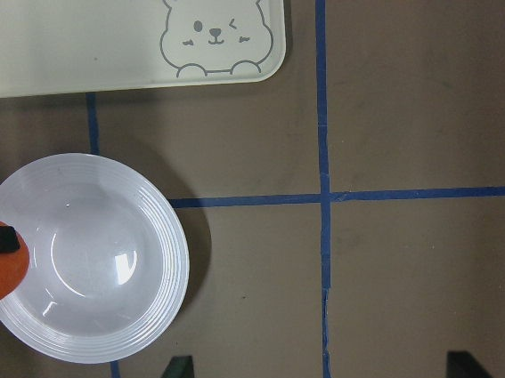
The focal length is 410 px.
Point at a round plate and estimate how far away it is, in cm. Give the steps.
Position in the image: (101, 291)
Edges: (94, 156), (94, 362)
Span in pixels = 362 − 156 = 206 px
True span ≈ 22.3 cm
Distance = focal length × true span / span in pixels = 410 × 22.3 / 206 = 44.4 cm
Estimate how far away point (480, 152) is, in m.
0.441
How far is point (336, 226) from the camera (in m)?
0.454
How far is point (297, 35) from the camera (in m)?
0.424
